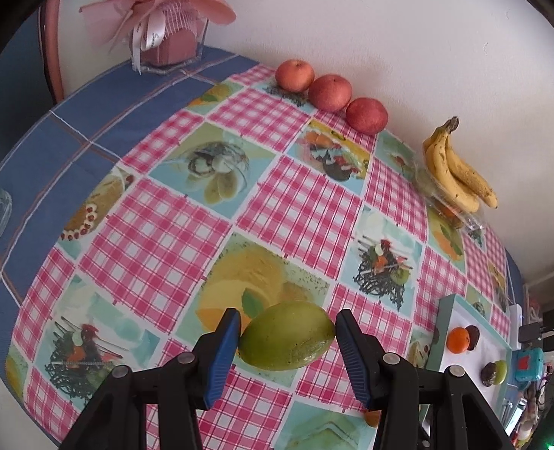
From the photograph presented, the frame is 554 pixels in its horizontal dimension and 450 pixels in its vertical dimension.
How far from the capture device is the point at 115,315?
15.5 cm

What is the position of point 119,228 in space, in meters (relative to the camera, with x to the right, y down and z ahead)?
(-0.156, -0.001, 0.192)

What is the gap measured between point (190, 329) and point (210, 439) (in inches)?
3.98

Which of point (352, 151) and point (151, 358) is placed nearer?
point (151, 358)

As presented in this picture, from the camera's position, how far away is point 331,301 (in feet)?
0.72

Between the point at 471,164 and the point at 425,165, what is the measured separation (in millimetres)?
204

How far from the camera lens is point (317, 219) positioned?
0.851 ft

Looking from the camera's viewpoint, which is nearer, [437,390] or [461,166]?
[437,390]

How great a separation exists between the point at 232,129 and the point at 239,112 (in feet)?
0.14

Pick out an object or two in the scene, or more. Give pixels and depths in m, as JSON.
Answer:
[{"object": "tablecloth", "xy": [176, 228], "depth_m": 0.209}]

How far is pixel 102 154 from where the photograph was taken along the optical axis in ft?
0.73

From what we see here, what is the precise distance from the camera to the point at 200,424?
130 millimetres

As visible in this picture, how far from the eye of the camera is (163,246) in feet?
0.65

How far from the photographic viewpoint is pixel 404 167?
379mm

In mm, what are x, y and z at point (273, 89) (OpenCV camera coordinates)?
(-8, -246, 369)

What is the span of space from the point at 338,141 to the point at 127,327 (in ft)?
1.17

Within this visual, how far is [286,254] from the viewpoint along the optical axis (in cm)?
22.9

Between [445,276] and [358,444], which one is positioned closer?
[358,444]
